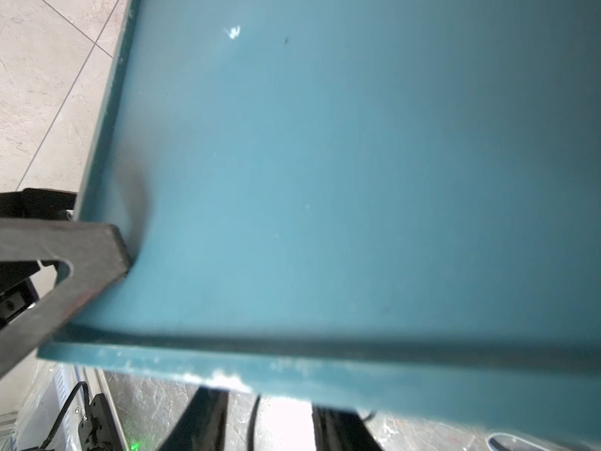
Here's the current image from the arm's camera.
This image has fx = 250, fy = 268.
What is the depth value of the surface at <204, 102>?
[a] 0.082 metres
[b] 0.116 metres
[a] 0.082 metres

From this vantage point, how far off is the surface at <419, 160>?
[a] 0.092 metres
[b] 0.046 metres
[b] 0.046 metres

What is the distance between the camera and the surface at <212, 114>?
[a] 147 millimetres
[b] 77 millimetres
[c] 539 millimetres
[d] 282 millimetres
[b] 77 millimetres

